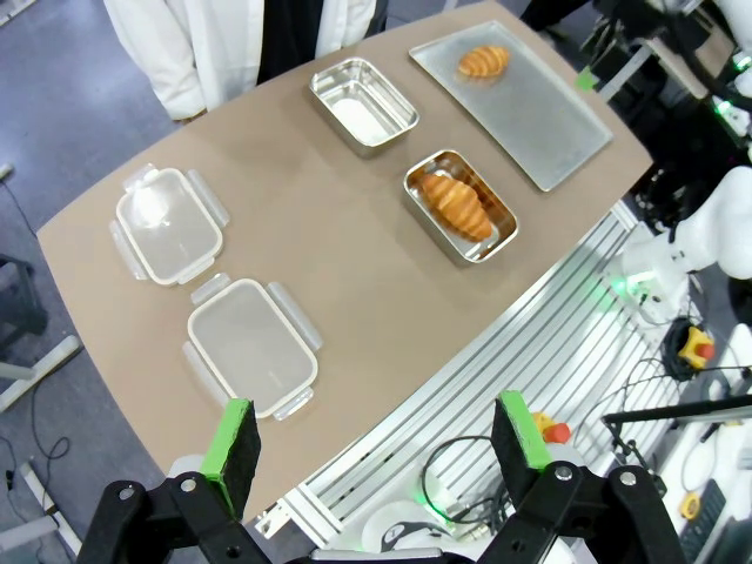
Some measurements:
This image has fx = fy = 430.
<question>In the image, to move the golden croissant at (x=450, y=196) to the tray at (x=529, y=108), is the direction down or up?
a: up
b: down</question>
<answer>a</answer>
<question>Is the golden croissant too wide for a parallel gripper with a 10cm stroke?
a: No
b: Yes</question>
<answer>a</answer>
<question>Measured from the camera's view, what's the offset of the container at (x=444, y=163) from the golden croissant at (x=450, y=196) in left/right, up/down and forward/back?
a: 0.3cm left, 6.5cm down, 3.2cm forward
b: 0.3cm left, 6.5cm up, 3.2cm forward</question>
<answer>b</answer>
